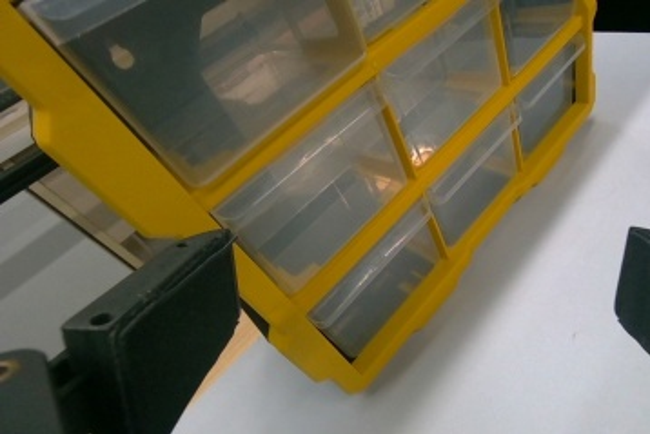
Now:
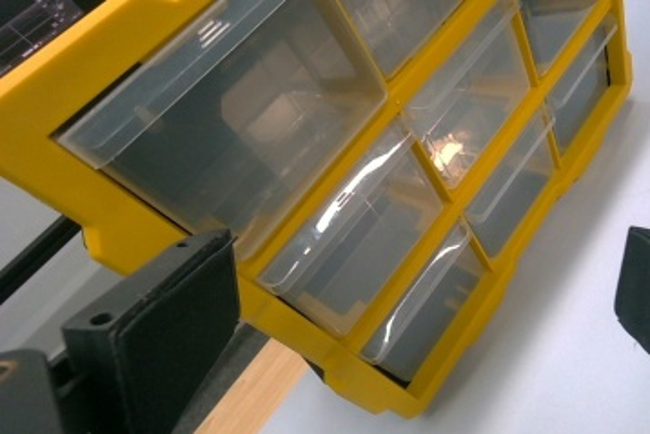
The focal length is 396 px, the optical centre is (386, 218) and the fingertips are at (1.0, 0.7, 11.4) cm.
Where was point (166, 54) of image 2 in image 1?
out of view
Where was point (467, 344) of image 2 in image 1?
[415, 327]
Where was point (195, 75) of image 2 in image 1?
out of view
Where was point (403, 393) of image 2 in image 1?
[348, 365]
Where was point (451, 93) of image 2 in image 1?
[426, 73]
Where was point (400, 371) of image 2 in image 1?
[346, 345]
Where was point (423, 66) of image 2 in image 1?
[403, 37]
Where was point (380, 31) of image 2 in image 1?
[369, 12]
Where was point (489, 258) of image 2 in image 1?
[446, 246]
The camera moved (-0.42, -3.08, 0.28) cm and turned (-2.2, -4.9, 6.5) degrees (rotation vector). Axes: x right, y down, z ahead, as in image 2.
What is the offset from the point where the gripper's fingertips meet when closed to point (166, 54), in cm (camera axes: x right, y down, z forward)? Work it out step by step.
In image 1: out of view, so can't triangulate
Estimated depth ≈ 13.0 cm
Right of the camera = (x − centre x) × depth ÷ focal length = (166 − 386) × 13.0 ÷ 396 = -7.2 cm
Down from the camera = (y − centre y) × depth ÷ focal length = (54 − 218) × 13.0 ÷ 396 = -5.4 cm
Offset = (right, down, depth) − fingertips = (-7.2, -5.4, 13.0) − (1.0, 0.7, 11.4) = (-8.2, -6.1, 1.6) cm
Between the fingers? no
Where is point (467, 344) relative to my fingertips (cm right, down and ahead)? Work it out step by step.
In image 1: (415, 327)
Lens distortion: small
Corrected for the turn = (415, 327) rotated by (2.2, 4.9, -6.5) degrees = (460, 306)
Disparity in y = 306 − 344 = -38 px
Pixels from centre = 306 − 218 = 88 px
Depth = (focal length × move down − pixels from centre × move ahead) ÷ disparity = (396 × (-3.08) − 88 × 0.28) ÷ (-38) = (-1219.68 − 24.64) ÷ (-38) = -1244.32 ÷ (-38) = 32.7 cm
Right of the camera = (x − centre x) × depth ÷ focal length = (467 − 386) × 32.7 ÷ 396 = 6.7 cm
Down from the camera = (y − centre y) × depth ÷ focal length = (344 − 218) × 32.7 ÷ 396 = 10.4 cm
Offset = (right, down, depth) − fingertips = (6.7, 10.4, 32.7) − (1.0, 0.7, 11.4) = (5.7, 9.7, 21.3) cm
Between the fingers? no
